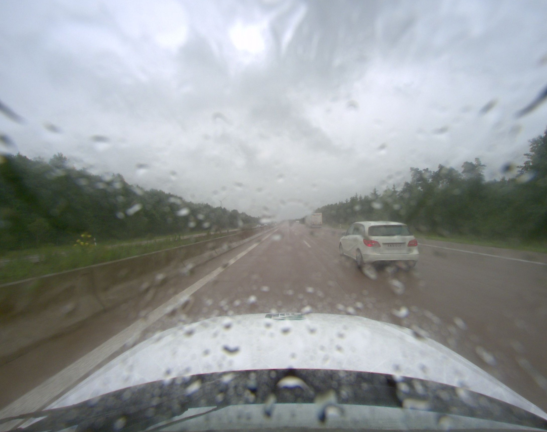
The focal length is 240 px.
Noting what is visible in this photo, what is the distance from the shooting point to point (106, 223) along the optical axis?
58381 mm

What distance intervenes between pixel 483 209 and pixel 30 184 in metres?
71.3

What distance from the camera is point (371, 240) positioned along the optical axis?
6312 mm

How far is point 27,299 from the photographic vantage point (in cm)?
334

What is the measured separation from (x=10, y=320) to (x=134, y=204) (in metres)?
57.4

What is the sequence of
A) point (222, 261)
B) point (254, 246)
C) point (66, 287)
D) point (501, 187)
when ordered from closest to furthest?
point (66, 287)
point (222, 261)
point (254, 246)
point (501, 187)

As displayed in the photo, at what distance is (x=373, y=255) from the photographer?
6.21 metres

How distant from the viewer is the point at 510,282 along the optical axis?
5636 millimetres

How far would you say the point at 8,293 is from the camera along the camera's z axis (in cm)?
311

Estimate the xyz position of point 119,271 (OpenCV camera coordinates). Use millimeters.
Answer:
(-3079, 1105, 4979)

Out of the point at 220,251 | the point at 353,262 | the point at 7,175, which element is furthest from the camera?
the point at 7,175

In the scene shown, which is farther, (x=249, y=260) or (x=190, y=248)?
(x=249, y=260)

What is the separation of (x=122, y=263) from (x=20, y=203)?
179ft

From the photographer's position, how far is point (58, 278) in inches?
148

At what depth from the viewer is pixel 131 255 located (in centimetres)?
596

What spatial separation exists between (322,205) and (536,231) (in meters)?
38.8

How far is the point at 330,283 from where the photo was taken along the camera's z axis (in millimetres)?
5941

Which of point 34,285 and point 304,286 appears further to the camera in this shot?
point 304,286

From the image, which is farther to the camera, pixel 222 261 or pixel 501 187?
pixel 501 187

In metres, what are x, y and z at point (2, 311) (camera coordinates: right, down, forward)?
(-3.22, 1.13, 3.00)

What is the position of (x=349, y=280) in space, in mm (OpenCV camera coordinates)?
(1962, 1635, 6145)

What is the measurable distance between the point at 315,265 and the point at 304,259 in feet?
4.50

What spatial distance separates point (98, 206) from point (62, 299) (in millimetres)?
62714
